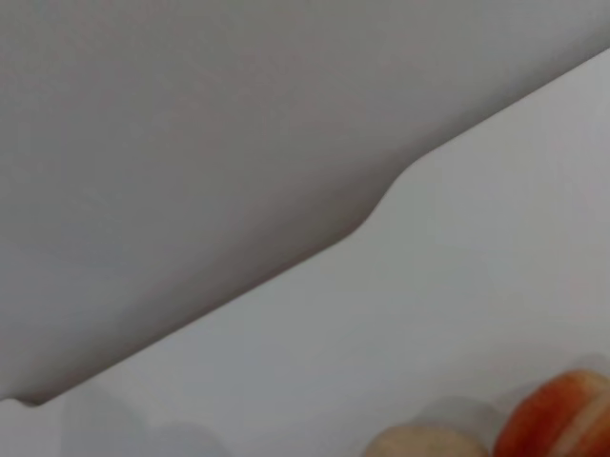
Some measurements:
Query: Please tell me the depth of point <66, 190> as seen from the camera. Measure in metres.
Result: 0.302 metres
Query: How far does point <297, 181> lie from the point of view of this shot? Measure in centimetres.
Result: 33.3 centimetres
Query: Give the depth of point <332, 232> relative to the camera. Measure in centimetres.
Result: 38.3 centimetres
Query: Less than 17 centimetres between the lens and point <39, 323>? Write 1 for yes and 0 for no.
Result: 0
